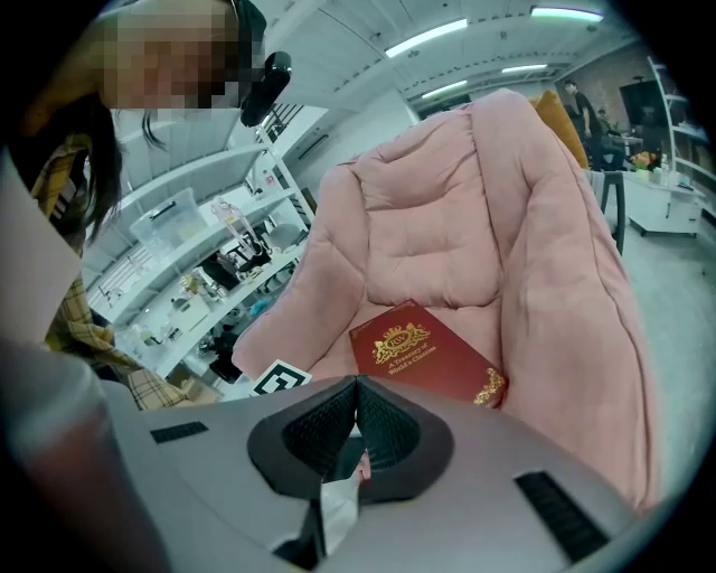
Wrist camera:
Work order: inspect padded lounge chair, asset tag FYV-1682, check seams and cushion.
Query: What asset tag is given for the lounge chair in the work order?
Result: FYV-1682
Query: For this image, determine the depth of the spot at x=327, y=172. I need it in millimetres.
Result: It's roughly 542 mm from the lens.
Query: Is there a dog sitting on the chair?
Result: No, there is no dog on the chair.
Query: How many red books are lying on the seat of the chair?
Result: There is one red book on the seat.
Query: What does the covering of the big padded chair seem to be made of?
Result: It seems to be made of soft fabric.
Query: Relative to the camera, is the large pink quilted fabric armchair at x=448, y=223 nearer than the spot at x=309, y=271? Answer yes or no.
Result: yes
